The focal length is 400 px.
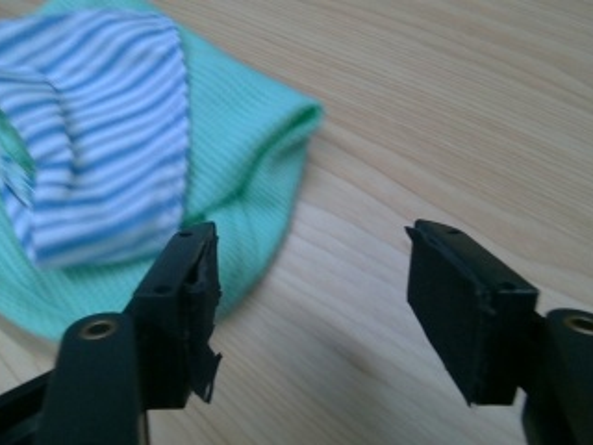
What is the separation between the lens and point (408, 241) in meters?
0.15

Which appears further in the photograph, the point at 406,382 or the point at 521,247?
the point at 521,247

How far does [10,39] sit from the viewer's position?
0.526 feet

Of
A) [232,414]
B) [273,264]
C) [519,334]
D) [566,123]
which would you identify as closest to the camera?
[519,334]

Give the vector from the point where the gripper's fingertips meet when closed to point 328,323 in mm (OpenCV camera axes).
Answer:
(7, 28, 24)

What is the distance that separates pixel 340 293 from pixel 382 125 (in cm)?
8.3

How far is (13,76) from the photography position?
0.15 m

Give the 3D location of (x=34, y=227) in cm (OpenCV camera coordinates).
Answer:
(-8.2, 0.1, 12.2)

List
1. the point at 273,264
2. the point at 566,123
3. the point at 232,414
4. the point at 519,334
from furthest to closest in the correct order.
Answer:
1. the point at 566,123
2. the point at 273,264
3. the point at 232,414
4. the point at 519,334

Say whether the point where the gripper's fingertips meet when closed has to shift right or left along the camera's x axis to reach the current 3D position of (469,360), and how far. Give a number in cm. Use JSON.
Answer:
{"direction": "right", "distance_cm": 2.7}

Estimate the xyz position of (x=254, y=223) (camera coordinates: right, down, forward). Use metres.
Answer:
(-0.015, 0.000, 0.147)

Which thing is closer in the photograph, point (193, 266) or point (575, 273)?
point (193, 266)

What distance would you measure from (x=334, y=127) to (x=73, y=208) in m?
0.11

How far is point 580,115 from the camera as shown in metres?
0.19

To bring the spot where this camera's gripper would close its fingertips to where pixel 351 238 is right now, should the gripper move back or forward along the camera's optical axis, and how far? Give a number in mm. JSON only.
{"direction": "forward", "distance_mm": 40}

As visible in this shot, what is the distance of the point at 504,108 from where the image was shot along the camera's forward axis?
19.0 cm

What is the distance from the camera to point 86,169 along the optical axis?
0.457 ft

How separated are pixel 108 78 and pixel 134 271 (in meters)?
0.08

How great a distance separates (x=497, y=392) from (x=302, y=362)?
69 mm

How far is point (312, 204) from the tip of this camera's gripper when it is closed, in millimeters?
49

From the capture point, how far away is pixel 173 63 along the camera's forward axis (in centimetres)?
15.9

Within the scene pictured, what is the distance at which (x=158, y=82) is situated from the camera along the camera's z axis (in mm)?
158

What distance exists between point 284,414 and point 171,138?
0.10m

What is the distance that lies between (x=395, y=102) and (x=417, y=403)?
0.424ft

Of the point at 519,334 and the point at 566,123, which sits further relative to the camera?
the point at 566,123

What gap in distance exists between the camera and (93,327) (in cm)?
6.4

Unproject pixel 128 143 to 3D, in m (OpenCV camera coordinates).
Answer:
(-0.062, -0.029, 0.146)
